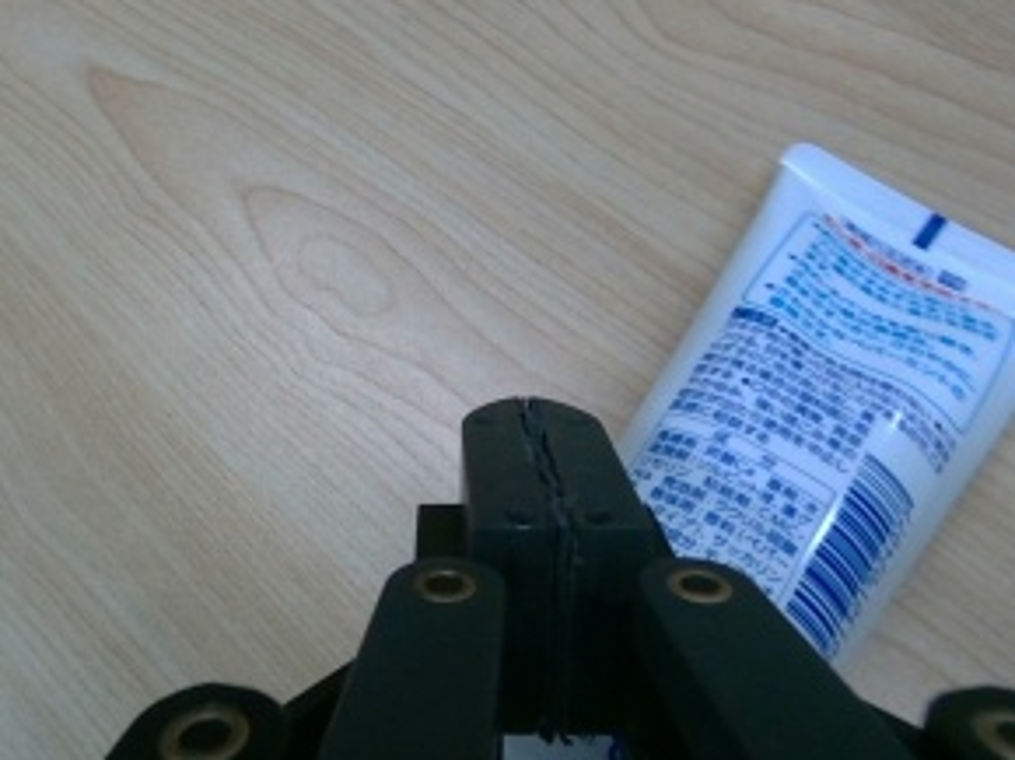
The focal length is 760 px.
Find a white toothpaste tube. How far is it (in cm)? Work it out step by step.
Pixel: (876, 334)
Edge pixels: (710, 301), (966, 478)
Apparent size = sqrt((966 - 710)^2 + (478 - 301)^2) = 311 px
True size: about 5.1 cm
Depth = focal length * true size / apparent size = 760 * 5.1 / 311 = 12.5 cm
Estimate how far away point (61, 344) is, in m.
0.154
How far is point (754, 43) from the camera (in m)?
0.173
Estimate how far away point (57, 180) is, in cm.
17.0
